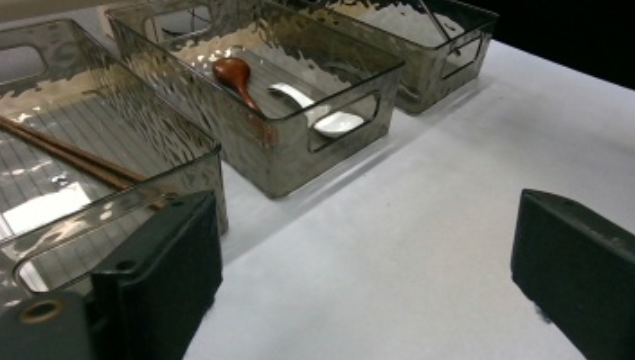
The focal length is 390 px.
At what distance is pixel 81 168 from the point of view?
1.063 feet

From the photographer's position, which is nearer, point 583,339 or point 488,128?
point 583,339

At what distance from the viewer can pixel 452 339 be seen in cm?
23.3

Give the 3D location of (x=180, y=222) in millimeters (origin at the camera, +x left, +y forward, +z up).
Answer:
(27, 79, -8)

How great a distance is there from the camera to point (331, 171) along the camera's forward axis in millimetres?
342

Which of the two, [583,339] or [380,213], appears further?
[380,213]

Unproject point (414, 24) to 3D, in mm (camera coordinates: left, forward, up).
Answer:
(-133, 527, 213)

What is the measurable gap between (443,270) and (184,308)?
9.01 inches

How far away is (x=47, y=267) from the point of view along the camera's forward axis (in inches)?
10.05

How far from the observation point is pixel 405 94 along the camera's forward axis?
409 millimetres

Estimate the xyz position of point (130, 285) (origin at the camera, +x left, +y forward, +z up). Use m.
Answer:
(0.029, 0.062, -0.017)

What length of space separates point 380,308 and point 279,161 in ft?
0.406

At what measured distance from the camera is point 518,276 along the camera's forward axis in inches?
3.54

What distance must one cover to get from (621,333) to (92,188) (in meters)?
0.337

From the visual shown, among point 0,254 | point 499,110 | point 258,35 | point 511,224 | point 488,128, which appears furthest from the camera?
point 258,35

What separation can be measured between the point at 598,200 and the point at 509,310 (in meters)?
0.163

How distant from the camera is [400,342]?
230 millimetres

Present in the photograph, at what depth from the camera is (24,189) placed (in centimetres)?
30.7

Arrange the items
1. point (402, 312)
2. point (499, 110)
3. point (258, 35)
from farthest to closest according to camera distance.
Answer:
1. point (258, 35)
2. point (499, 110)
3. point (402, 312)

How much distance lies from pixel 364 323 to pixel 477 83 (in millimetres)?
363

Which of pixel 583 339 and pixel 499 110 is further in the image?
pixel 499 110

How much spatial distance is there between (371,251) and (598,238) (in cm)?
21.7

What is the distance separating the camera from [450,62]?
40.7cm
